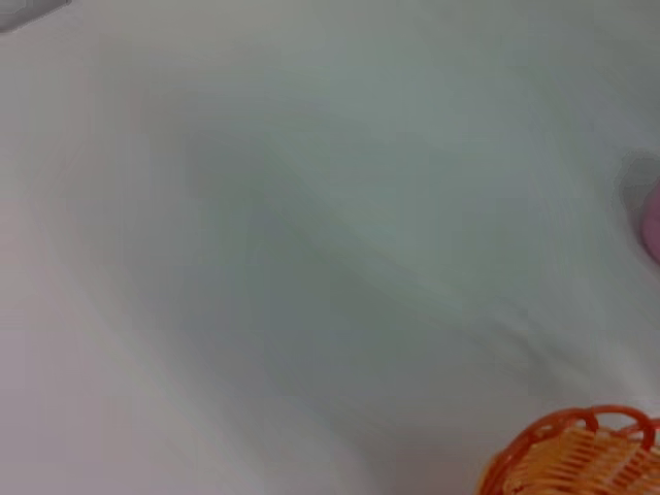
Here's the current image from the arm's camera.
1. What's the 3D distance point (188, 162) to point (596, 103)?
Around 0.26 meters
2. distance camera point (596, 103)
Around 0.40 meters
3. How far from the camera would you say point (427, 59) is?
Around 0.38 meters
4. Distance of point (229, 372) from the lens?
Around 0.26 meters
